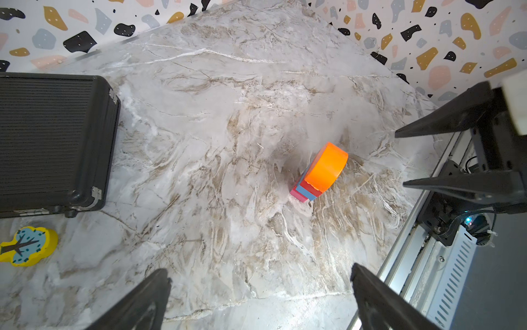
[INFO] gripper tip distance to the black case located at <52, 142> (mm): 350
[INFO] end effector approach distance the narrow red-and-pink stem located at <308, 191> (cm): 17.1
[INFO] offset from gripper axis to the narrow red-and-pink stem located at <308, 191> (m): right 0.072, down 0.061
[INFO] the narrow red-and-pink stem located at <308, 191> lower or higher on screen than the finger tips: higher
